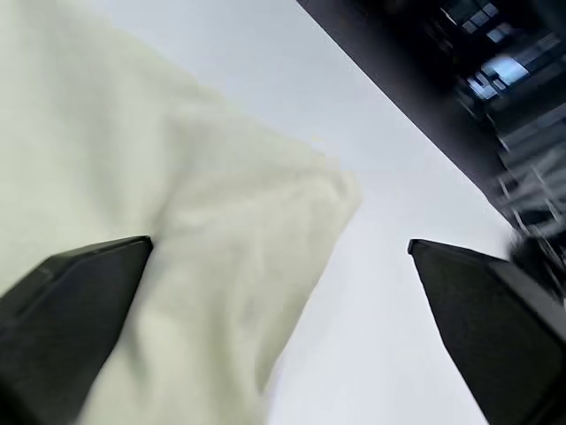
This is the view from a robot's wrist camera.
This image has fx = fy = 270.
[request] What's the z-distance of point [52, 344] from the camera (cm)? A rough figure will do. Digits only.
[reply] 6
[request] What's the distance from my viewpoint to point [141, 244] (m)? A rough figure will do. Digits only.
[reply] 0.08
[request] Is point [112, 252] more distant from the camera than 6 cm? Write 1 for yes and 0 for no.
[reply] 1
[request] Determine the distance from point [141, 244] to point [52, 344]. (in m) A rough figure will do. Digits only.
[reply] 0.03
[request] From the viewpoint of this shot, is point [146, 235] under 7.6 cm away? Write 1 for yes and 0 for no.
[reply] 0
